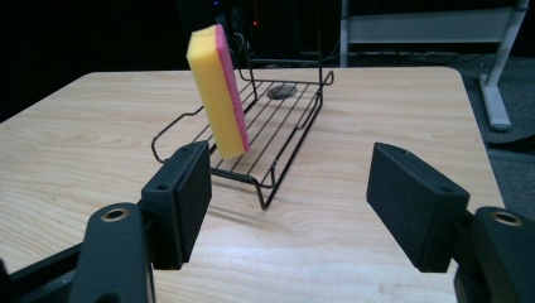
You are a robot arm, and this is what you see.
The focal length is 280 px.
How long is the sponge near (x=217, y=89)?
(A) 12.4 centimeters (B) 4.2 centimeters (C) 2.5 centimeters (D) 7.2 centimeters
(A) 12.4 centimeters
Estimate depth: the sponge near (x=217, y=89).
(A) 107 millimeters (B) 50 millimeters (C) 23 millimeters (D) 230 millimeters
(D) 230 millimeters
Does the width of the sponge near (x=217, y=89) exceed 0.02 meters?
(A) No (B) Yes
(B) Yes
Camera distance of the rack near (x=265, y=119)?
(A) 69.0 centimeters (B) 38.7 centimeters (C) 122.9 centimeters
(B) 38.7 centimeters
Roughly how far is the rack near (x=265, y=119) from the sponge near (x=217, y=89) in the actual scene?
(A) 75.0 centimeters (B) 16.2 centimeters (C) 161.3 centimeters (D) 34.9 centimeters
(B) 16.2 centimeters
